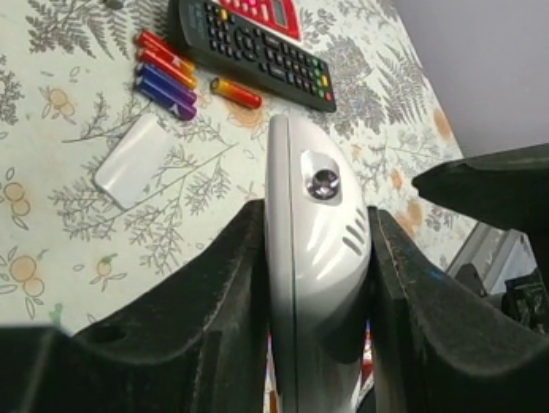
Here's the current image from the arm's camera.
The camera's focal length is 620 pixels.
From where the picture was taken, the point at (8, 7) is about 32.9 cm away.
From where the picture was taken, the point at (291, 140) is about 11.8 cm away.
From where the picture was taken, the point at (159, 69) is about 38.7 cm away.
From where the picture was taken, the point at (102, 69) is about 36.5 cm away.
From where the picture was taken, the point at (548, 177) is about 17.6 cm away.
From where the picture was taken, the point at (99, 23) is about 37.3 cm away.
